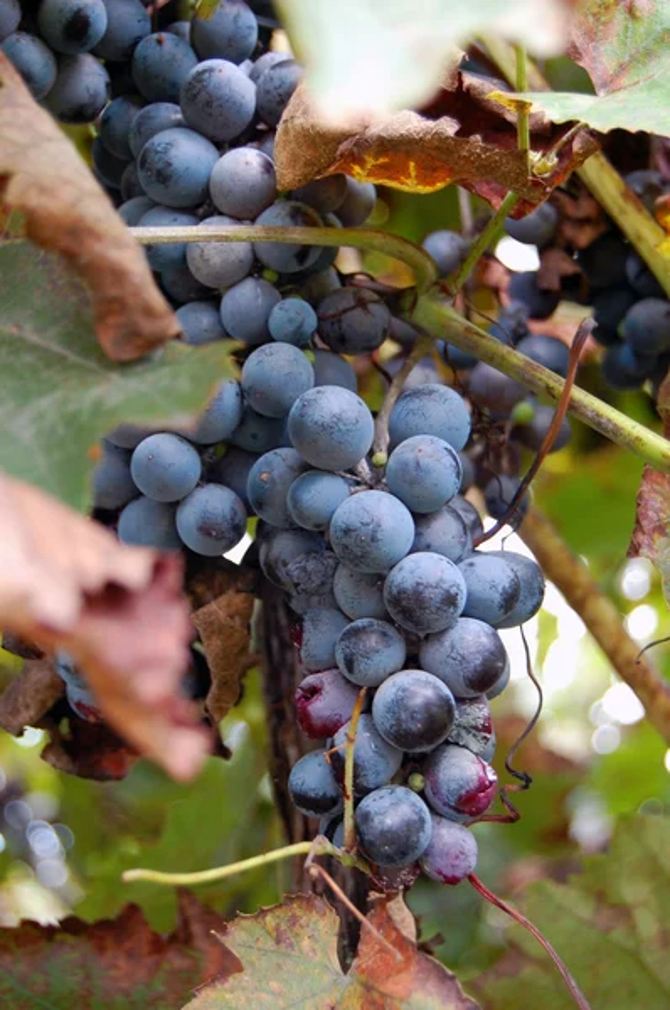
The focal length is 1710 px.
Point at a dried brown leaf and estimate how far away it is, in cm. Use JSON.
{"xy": [426, 147], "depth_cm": 31.6}
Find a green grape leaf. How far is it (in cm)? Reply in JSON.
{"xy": [317, 972], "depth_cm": 29.3}
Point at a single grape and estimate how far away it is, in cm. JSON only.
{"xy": [465, 657], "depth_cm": 28.9}
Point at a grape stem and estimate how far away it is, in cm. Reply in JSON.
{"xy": [298, 238], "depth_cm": 31.8}
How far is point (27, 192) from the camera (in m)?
0.262
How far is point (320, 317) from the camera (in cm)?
33.2
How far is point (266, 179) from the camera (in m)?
0.324
